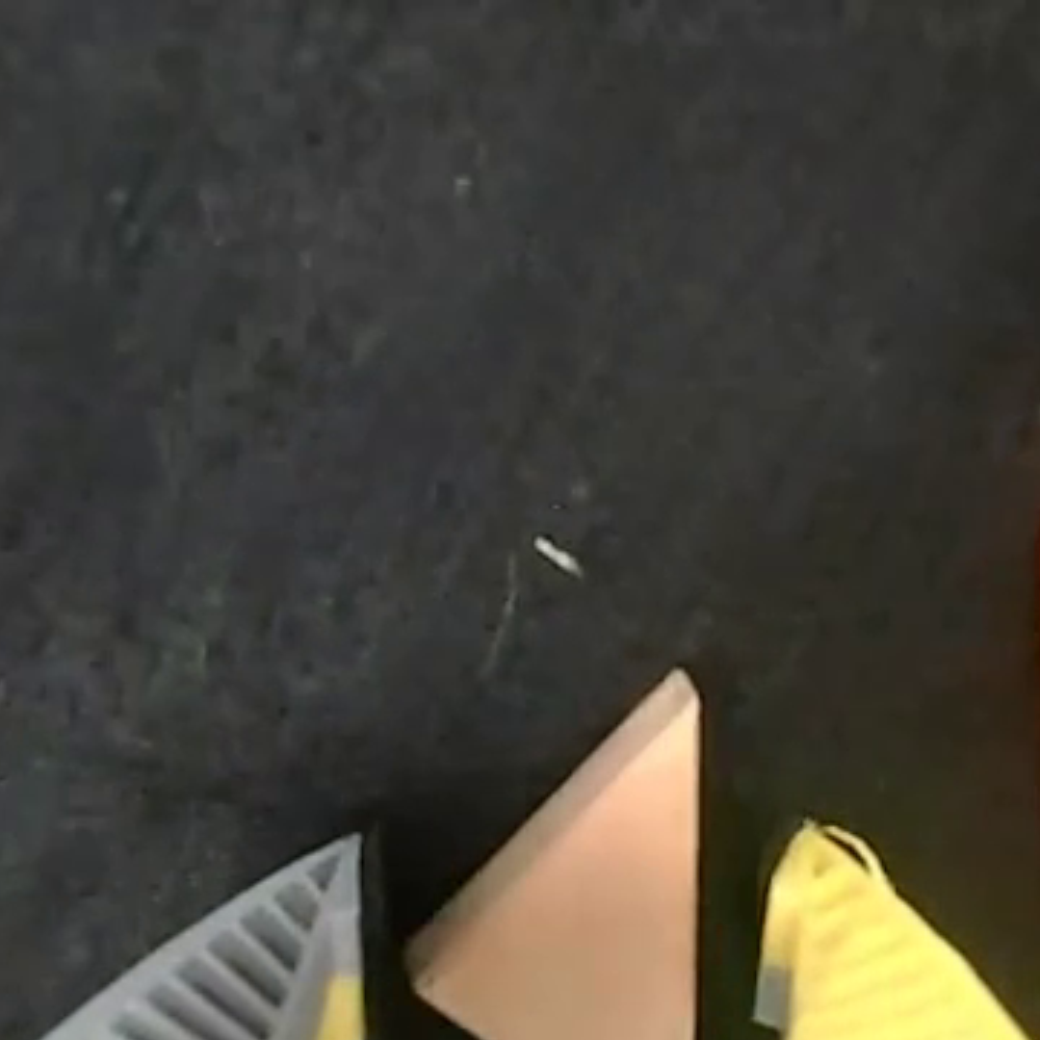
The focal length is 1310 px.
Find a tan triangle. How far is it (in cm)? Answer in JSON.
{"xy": [576, 937], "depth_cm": 11.5}
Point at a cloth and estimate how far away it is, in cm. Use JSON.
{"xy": [76, 437], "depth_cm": 10.3}
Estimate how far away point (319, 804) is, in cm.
11.4
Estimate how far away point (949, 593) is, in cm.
11.2
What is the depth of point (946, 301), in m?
0.105
